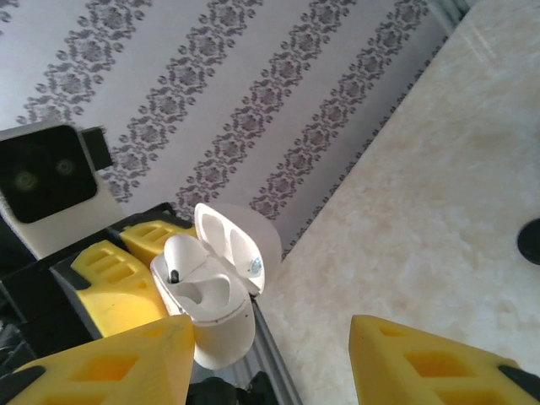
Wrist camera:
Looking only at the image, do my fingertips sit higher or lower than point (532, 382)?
In the image, the fingertips appear higher than point (532, 382).
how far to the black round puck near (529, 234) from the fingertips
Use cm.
Estimated at 34 centimeters.
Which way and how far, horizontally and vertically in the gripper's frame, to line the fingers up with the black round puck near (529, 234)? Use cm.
Go 26 centimeters to the right and 9 centimeters down.
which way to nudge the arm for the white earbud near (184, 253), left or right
The answer is left.
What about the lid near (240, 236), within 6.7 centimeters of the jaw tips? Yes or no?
Yes
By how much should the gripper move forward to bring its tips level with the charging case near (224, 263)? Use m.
About 0.03 meters along the axis.
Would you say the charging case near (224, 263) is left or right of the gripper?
My answer: left.
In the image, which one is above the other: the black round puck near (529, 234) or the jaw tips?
In the image, the black round puck near (529, 234) is above the jaw tips.
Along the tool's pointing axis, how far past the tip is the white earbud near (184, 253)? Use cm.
Roughly 3 centimeters ahead of the tips.
